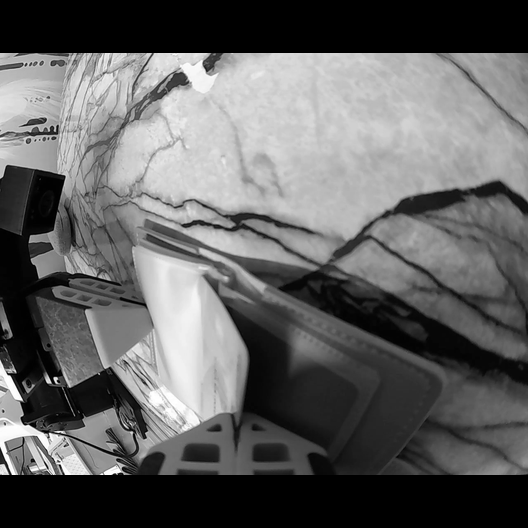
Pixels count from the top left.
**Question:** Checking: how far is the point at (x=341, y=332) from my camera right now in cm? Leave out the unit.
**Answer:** 6.7

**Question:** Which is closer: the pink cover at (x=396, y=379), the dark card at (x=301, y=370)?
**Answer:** pink cover

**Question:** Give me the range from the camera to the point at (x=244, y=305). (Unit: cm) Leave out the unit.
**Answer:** 9.1

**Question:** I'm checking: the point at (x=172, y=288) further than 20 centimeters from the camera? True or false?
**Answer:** False.

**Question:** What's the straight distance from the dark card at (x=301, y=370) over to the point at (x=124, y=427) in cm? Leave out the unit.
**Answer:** 35.3

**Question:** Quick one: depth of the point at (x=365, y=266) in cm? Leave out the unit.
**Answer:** 6.7

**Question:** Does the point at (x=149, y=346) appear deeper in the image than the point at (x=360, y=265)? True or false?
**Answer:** True.

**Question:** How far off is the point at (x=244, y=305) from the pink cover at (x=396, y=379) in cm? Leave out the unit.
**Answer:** 5.4

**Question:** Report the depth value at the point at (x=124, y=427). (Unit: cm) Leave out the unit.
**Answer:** 31.1

